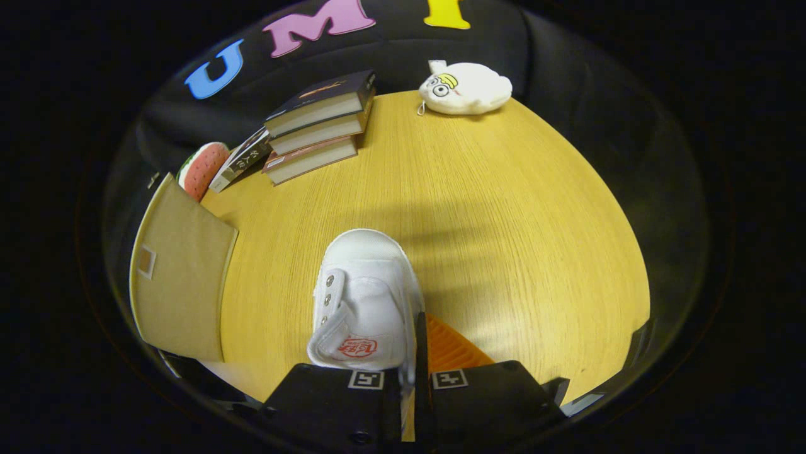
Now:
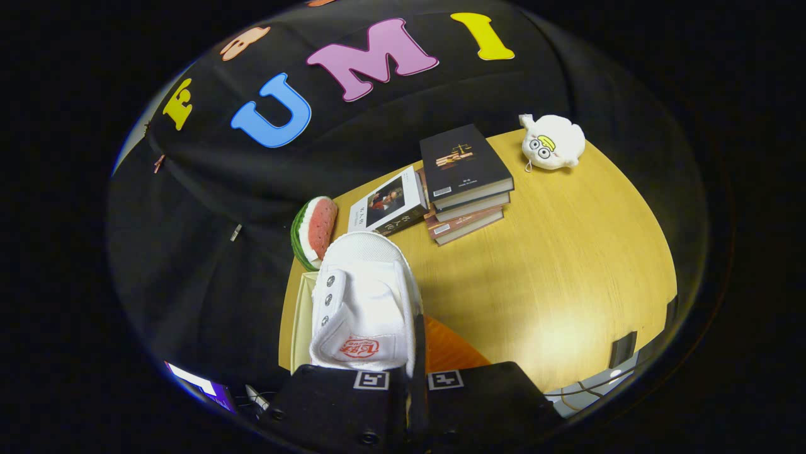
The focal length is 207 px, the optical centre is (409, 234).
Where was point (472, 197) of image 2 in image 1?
[309, 120]
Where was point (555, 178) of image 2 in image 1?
[454, 124]
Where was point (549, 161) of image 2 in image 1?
[446, 100]
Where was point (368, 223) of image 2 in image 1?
[230, 165]
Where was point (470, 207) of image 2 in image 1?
[308, 134]
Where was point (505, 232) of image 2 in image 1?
[349, 172]
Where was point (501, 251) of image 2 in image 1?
[331, 193]
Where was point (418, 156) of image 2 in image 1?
hidden
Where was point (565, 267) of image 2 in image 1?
[418, 222]
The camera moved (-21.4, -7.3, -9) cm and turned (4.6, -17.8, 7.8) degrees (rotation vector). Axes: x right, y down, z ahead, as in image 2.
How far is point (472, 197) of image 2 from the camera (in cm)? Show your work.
In image 1: (309, 120)
Lens distortion: too large to triangulate
Estimated depth ≈ 37.9 cm
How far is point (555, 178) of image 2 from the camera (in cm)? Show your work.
In image 1: (454, 124)
Lens distortion: too large to triangulate
Estimated depth ≈ 40.3 cm
